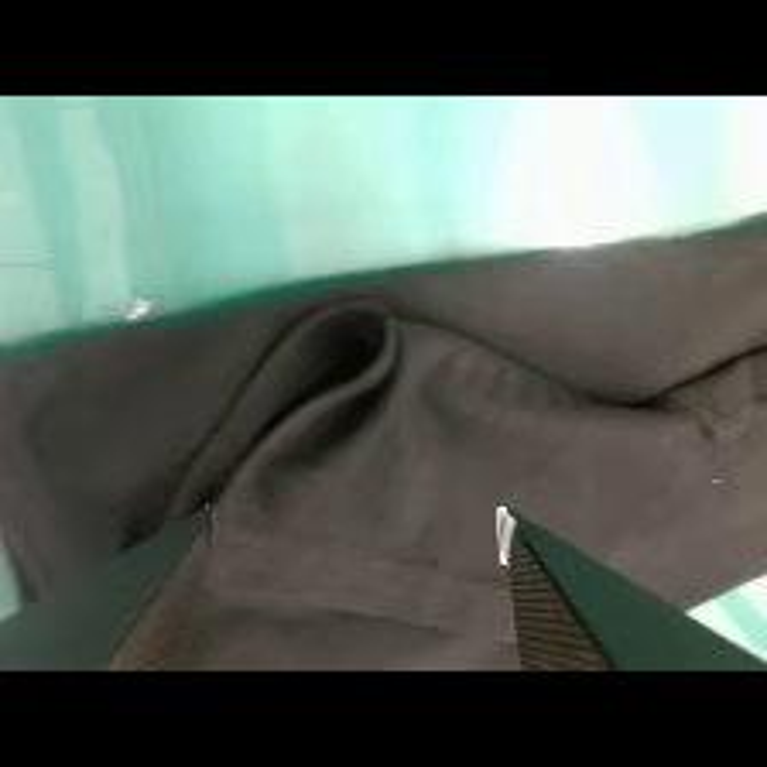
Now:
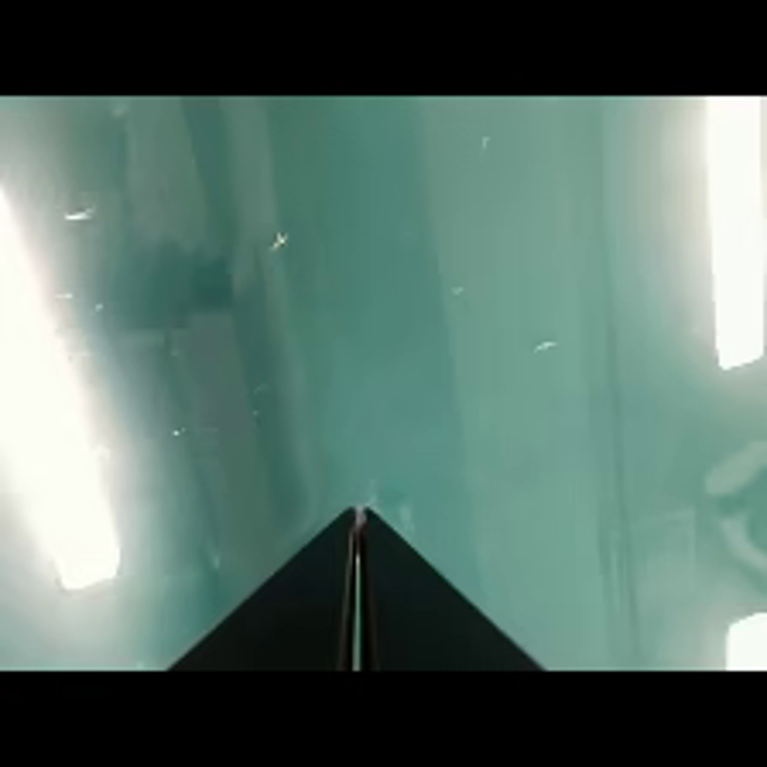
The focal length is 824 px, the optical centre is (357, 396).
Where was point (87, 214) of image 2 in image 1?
out of view
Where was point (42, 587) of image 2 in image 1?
out of view
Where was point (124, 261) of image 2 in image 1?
out of view
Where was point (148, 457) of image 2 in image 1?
out of view
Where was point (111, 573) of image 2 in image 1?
out of view
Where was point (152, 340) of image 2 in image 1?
out of view
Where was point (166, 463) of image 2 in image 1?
out of view
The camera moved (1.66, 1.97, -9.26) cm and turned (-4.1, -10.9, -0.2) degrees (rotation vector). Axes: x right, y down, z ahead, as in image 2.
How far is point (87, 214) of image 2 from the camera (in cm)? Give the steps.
In image 1: out of view, so can't triangulate
Depth by eye ≈ 32.9 cm
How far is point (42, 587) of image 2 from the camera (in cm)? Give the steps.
In image 1: out of view, so can't triangulate
Depth by eye ≈ 36.7 cm
